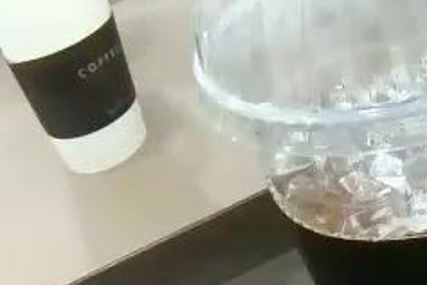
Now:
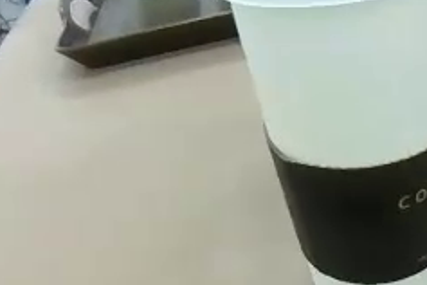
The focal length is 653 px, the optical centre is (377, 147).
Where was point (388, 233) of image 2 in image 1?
[84, 93]
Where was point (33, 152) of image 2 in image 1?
out of view
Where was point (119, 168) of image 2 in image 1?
out of view
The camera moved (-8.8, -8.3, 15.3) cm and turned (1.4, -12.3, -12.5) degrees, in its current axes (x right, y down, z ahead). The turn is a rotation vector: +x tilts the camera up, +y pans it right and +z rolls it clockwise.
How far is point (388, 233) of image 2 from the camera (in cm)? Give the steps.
Same point in image 1: (84, 93)
Lens distortion: too large to triangulate
Depth by eye ≈ 23.9 cm
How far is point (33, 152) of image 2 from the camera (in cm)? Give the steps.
Same point in image 1: out of view, so can't triangulate
Depth by eye ≈ 43.4 cm
